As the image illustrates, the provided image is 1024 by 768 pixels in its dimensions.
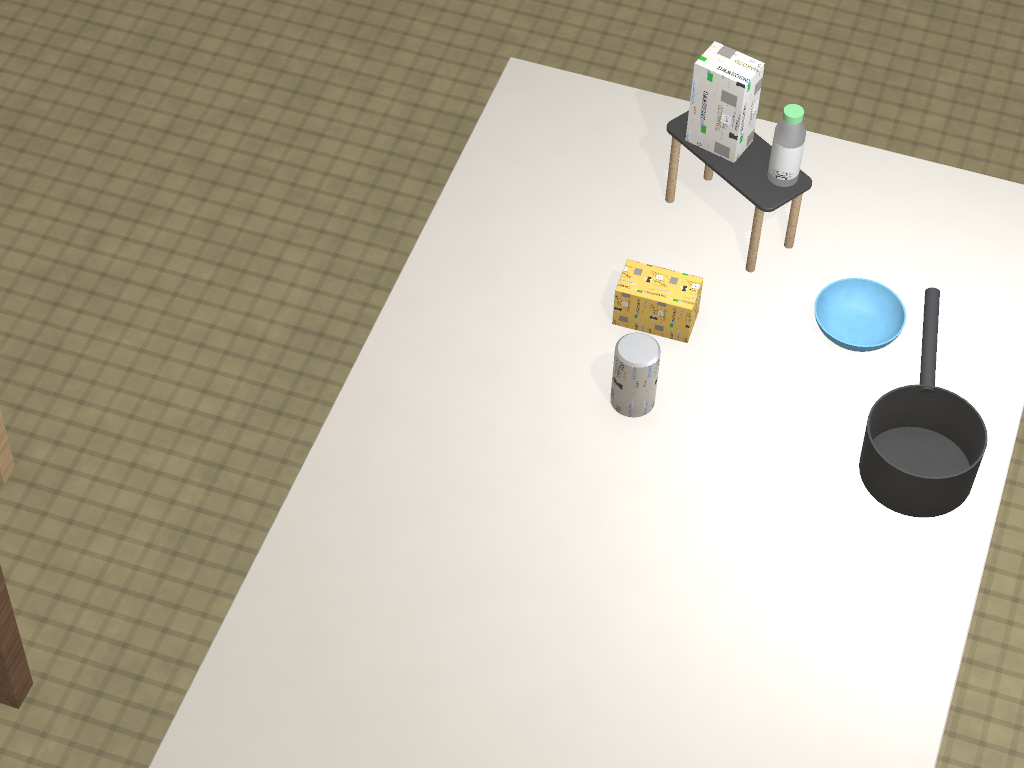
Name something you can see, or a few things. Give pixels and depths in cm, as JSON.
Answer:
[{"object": "bottle", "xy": [787, 147], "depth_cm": 322.4}, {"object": "can", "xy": [635, 374], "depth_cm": 311.2}]

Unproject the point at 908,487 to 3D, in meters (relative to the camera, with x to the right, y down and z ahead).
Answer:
(0.556, 0.145, 3.041)

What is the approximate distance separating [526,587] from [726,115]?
792 mm

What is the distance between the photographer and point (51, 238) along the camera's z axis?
14.056 feet

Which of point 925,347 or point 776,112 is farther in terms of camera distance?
point 776,112

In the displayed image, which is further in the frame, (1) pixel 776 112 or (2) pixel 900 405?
(1) pixel 776 112

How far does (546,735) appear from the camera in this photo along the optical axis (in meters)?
2.849

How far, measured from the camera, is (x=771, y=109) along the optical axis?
4569 mm

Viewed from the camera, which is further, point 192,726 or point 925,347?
point 925,347

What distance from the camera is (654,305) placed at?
3245mm

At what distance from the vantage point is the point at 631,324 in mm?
3293

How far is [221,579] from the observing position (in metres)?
3.780

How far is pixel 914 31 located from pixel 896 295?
159.7 centimetres

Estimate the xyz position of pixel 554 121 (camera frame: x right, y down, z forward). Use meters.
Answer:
(0.070, -0.434, 3.587)

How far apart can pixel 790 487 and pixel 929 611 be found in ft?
0.896

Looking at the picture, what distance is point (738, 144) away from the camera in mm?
3294

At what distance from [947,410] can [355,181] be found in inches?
64.68

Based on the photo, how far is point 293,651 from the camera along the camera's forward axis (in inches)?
115.03
